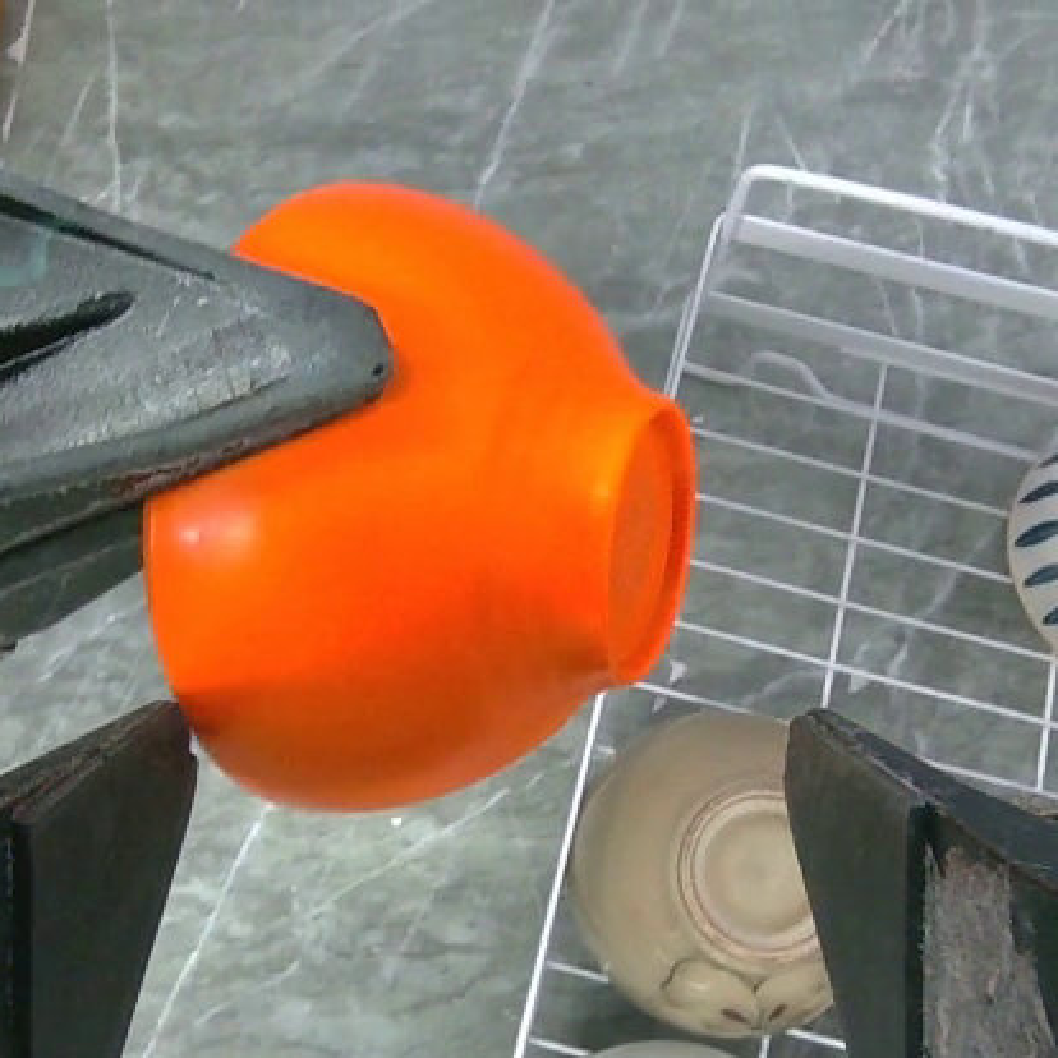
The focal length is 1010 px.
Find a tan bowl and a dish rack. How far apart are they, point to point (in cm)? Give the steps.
Tan bowl: at (686, 875), depth ≈ 30.2 cm
Dish rack: at (882, 356), depth ≈ 41.1 cm
Gap across the image ≈ 20.8 cm
Depth gap = 41.1 - 30.2 = 10.9 cm
Total distance = sqrt(gap across the image^2 + depth gap^2) = sqrt(20.8^2 + 10.9^2) = 23.5 cm
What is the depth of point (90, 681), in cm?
41.7
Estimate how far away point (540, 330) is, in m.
0.15
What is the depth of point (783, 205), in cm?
47.8
